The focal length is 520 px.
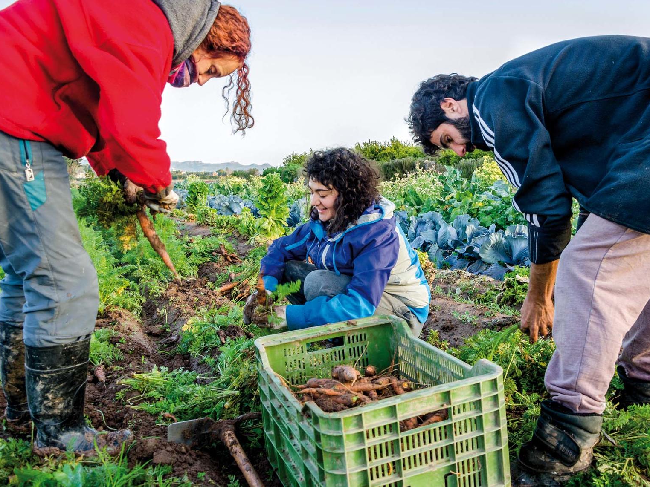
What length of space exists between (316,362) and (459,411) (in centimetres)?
98

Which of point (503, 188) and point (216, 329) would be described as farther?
point (503, 188)

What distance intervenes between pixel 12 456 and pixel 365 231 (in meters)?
1.92

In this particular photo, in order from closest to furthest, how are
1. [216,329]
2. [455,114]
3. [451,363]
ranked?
[451,363], [455,114], [216,329]

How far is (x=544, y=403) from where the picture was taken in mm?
2116

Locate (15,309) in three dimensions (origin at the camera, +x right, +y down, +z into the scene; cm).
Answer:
(-141, 31, 252)

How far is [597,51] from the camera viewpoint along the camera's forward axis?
2090mm

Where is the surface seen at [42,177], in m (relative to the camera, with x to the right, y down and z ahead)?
(-1.12, -0.26, 2.18)

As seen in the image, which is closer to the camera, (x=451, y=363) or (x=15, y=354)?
(x=451, y=363)

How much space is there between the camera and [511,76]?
2.17 m

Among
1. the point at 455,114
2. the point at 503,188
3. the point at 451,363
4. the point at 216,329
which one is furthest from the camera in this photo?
the point at 503,188

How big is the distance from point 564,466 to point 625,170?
3.87 ft

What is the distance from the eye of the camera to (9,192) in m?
2.14

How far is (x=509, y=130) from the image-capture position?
211cm

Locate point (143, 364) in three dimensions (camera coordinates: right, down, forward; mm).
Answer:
(-1243, 831, 3715)

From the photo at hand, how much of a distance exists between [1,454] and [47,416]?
20cm

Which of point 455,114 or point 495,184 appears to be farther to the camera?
point 495,184

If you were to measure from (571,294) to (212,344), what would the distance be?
263cm

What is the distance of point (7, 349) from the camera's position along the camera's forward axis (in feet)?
8.42

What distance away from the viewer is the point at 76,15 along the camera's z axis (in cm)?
208

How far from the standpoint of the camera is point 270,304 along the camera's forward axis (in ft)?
9.83

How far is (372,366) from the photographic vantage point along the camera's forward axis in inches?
97.1

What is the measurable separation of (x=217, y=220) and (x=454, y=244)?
5.77m
